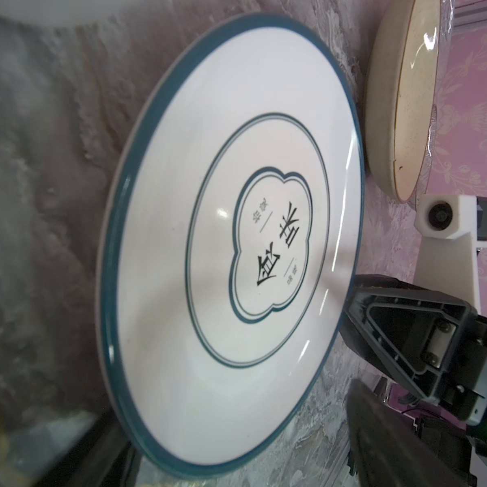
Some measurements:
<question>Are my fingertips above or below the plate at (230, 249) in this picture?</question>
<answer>Below</answer>
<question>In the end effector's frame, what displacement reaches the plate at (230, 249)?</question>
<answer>0.007 meters to the left, 0.037 meters up and 0.030 meters forward</answer>
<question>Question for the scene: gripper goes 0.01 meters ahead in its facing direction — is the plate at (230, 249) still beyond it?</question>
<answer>Yes</answer>
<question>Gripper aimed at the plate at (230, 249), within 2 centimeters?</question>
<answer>No</answer>
